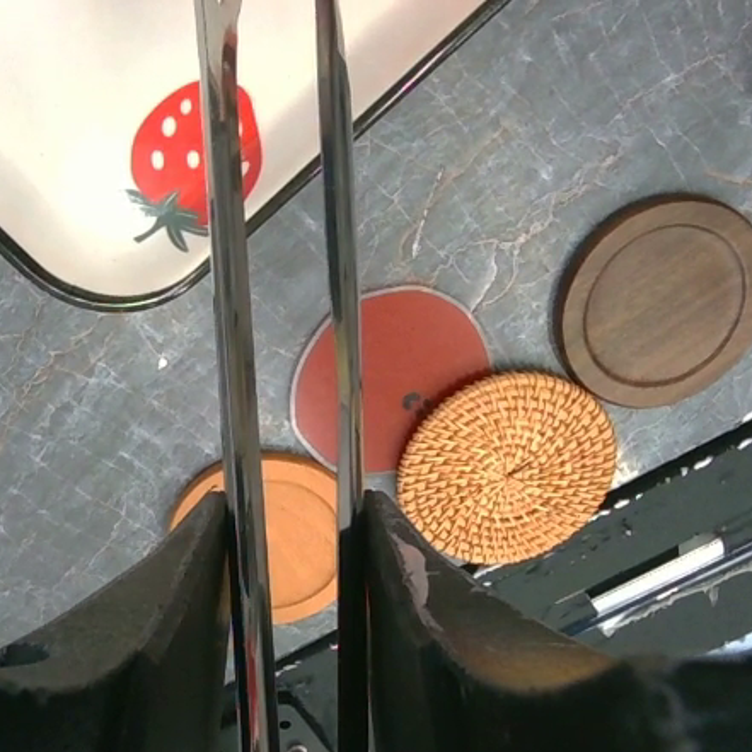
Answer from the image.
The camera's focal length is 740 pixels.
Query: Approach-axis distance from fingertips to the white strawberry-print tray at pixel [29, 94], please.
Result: roughly 16.3 cm
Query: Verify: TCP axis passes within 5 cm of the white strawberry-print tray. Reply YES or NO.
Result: NO
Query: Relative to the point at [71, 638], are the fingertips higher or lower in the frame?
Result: higher
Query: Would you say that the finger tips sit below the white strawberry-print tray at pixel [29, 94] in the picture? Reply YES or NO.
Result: YES
